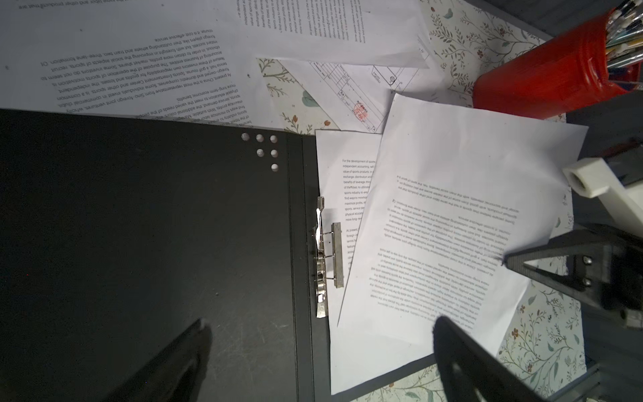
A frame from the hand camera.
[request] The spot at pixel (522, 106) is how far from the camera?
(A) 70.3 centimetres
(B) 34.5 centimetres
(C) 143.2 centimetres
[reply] (B)
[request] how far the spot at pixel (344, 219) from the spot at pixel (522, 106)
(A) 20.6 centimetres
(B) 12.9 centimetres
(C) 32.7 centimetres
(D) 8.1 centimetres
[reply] (C)
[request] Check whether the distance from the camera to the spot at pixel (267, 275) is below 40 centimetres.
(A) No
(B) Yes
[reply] (B)
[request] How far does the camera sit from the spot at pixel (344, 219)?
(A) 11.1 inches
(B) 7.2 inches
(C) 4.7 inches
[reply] (A)
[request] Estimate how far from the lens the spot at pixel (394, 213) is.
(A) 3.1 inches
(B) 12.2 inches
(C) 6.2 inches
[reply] (B)
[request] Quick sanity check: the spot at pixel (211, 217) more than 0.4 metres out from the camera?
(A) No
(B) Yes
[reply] (A)
